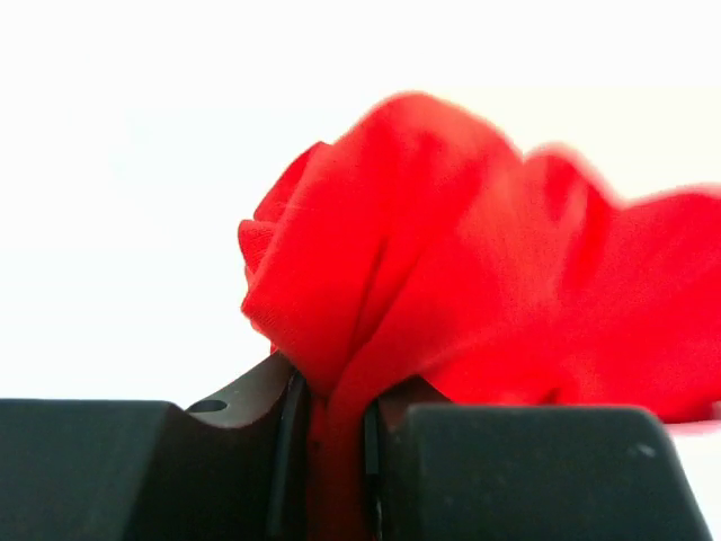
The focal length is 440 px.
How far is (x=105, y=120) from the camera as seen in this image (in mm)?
329

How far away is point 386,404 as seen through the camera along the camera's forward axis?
0.253 ft

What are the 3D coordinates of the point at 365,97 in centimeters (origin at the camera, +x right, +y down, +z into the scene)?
(0.3, -12.1, 29.5)

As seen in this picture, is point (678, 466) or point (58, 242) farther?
point (58, 242)

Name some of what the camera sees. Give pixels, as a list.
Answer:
- red shirt (451, 271)

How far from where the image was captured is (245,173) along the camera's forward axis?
304 mm

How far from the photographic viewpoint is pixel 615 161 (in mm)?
263

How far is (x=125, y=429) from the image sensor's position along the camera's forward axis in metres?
0.03

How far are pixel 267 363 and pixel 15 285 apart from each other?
12.85 inches

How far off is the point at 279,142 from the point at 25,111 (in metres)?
0.22

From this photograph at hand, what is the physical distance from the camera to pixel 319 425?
0.10 m

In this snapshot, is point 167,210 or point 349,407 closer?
point 349,407

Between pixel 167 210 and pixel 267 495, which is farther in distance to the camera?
pixel 167 210

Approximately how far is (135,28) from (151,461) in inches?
15.66

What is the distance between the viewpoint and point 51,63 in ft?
1.13

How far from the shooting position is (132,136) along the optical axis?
0.32m

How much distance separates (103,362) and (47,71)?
0.23 metres

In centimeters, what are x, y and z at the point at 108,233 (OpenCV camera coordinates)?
(-18.2, -3.1, 31.6)
